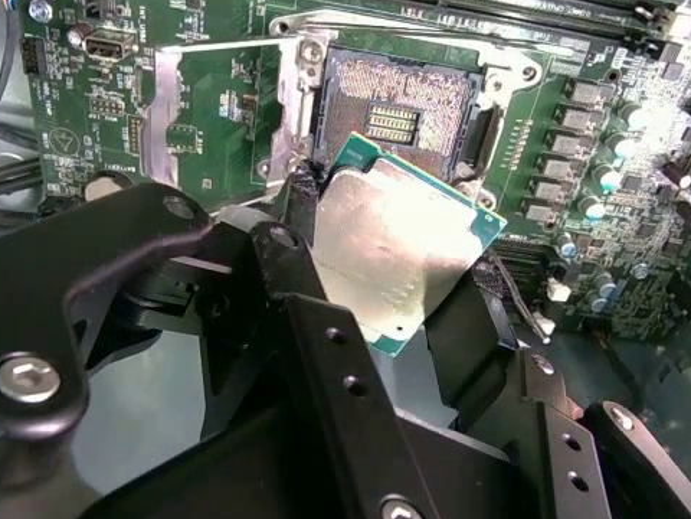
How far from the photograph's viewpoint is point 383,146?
0.759ft

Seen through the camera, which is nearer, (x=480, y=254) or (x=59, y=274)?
(x=59, y=274)

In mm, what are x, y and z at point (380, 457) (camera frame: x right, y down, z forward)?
(4, 24, 69)

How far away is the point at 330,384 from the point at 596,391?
21.6cm

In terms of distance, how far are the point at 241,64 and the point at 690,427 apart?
0.746 feet

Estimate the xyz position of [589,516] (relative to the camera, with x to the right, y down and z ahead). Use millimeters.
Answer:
(33, 35, 76)

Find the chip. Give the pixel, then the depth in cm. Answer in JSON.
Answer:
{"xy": [398, 254], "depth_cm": 14.5}

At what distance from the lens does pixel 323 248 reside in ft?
0.477

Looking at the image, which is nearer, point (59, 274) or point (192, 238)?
point (59, 274)

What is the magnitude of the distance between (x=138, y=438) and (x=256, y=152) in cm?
12.0

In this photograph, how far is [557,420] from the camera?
0.314 feet

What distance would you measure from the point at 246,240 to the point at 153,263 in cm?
2.1

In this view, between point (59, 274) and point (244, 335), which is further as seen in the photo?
point (244, 335)

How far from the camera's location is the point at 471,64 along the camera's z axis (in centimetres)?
21.5

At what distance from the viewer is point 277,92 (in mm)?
218

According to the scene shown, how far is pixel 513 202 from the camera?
9.73 inches

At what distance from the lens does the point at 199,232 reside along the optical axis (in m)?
0.105

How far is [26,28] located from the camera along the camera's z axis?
0.212 m
